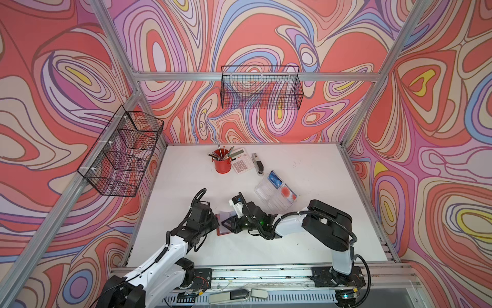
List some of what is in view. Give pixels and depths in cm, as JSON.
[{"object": "clear plastic card tray", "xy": [278, 195], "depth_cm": 92.6}, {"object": "red pen cup", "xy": [222, 159], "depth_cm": 98.9}, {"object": "blue credit card", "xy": [273, 178], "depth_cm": 95.4}, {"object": "white calculator", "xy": [243, 163], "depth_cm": 111.4}, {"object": "pens in cup", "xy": [221, 156], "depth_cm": 105.6}, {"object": "red credit card", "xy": [286, 191], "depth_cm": 90.2}]
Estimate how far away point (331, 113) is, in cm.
112.3
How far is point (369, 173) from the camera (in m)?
1.030
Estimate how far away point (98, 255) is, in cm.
70.0
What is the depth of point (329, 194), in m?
1.004
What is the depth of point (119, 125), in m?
0.778
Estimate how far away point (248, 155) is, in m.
1.173
